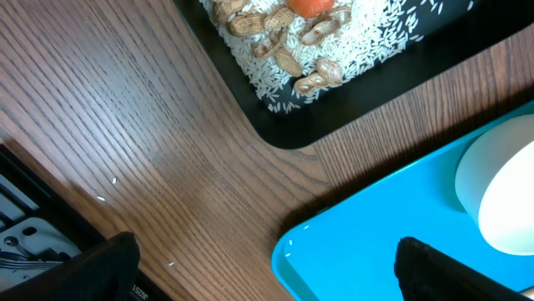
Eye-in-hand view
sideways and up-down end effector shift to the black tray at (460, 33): 125 mm to the right and 65 mm up
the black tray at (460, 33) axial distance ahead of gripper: 119 mm
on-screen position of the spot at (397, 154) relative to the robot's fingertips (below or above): above
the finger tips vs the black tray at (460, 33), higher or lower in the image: lower
